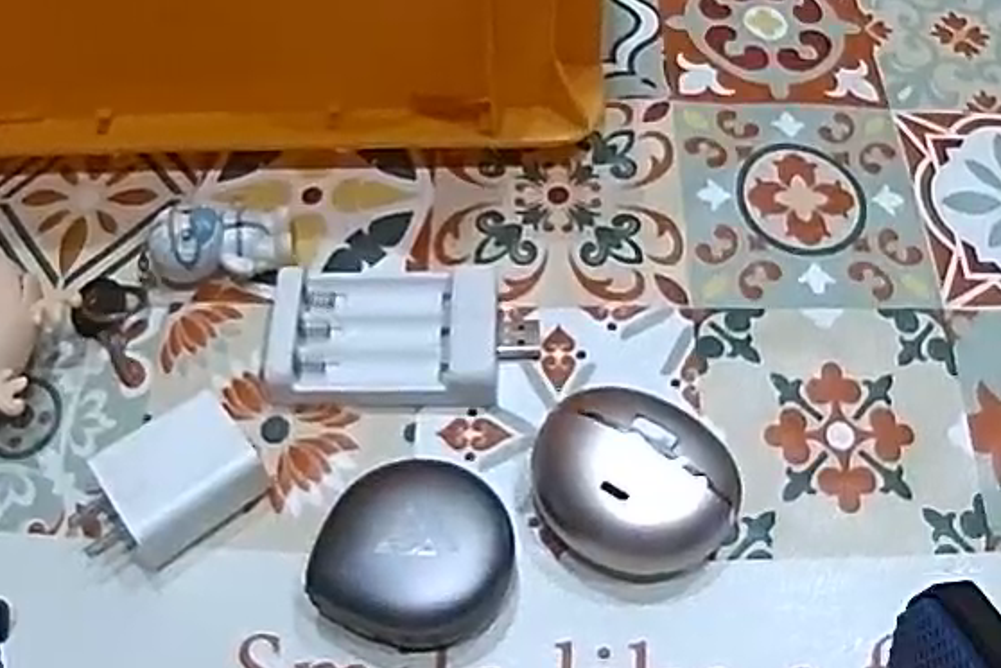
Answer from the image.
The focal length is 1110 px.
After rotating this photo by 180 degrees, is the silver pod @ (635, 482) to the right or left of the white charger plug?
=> Left
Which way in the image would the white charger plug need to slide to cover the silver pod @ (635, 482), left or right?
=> Right
